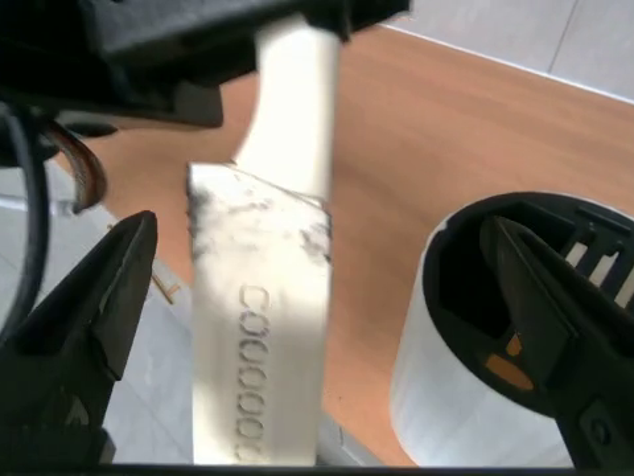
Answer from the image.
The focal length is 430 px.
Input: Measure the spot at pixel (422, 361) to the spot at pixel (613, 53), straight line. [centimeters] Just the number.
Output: 57.2
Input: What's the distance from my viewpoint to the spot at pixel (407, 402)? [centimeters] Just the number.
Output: 32.7
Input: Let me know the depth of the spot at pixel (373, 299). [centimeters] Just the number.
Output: 48.0
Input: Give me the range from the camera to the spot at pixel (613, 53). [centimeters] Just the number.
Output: 60.4
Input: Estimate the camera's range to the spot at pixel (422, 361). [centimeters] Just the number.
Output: 27.1
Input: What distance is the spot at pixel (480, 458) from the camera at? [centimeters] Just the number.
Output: 25.9
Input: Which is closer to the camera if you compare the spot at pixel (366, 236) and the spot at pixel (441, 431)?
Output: spot at pixel (441, 431)
